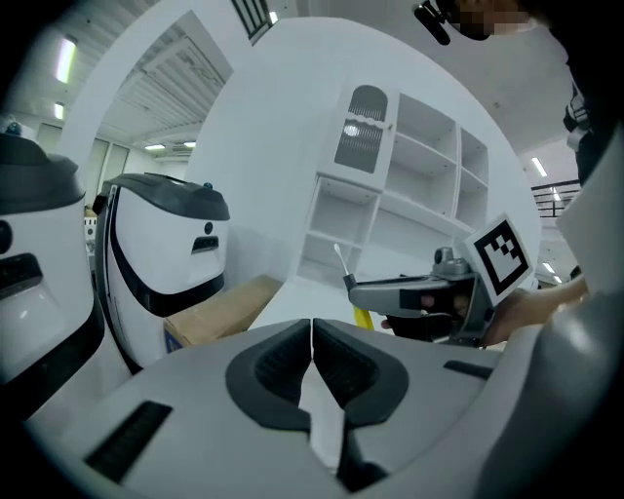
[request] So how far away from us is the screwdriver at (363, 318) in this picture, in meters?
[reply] 0.160 meters
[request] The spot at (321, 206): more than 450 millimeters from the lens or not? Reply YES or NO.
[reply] YES
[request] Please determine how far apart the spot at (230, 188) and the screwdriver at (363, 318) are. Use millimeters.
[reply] 1161 millimeters
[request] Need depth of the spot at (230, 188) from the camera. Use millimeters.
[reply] 970 millimeters
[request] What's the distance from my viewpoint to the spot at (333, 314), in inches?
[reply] 20.6 inches
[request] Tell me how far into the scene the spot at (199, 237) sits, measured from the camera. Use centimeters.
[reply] 53.4 centimeters
